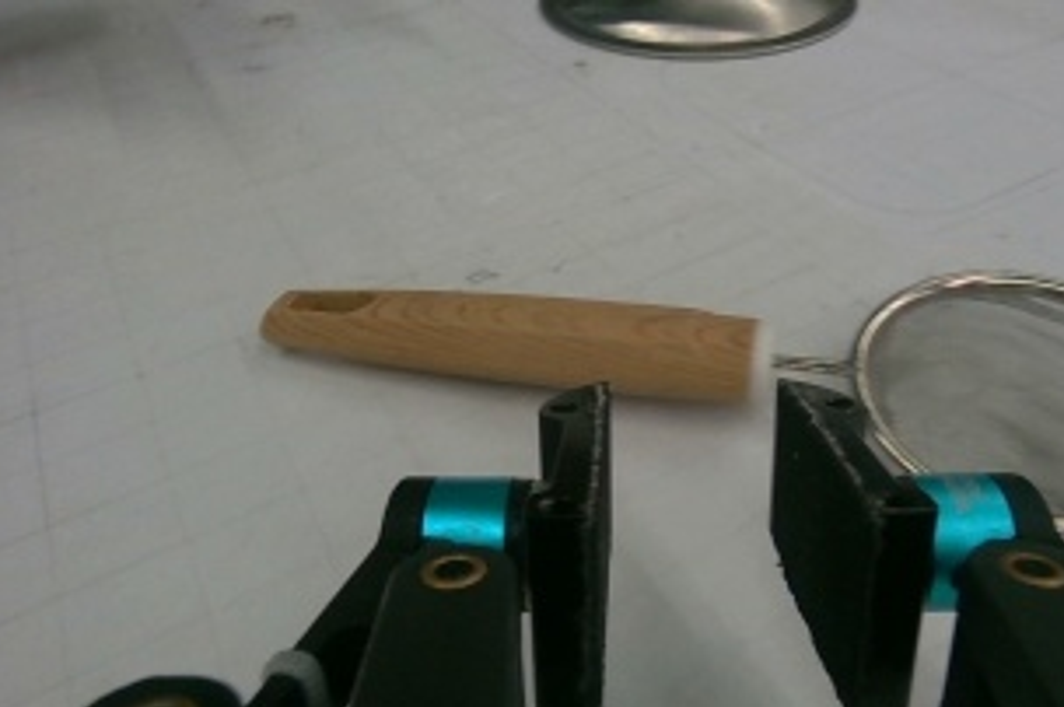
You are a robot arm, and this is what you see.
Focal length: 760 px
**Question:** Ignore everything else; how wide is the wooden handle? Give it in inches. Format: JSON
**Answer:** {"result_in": 0.8}

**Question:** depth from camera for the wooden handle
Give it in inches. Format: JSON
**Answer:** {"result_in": 6.5}

